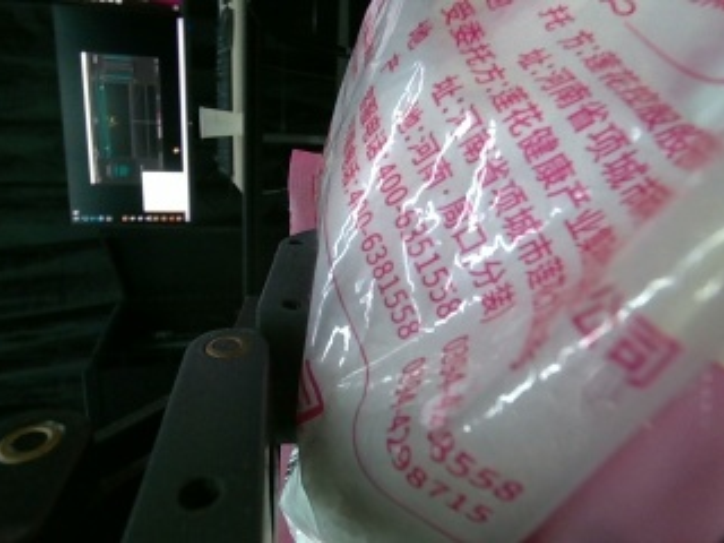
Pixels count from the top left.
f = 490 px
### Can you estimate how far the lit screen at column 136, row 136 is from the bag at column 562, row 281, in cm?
184.8 centimeters

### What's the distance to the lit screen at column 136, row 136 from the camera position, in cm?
166.6 centimeters

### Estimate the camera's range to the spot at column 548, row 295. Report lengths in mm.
63 millimeters

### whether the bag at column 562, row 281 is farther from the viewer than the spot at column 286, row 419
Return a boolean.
false

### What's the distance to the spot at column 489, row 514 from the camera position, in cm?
6.3 centimeters

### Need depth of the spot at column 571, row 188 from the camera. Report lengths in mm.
64 millimeters

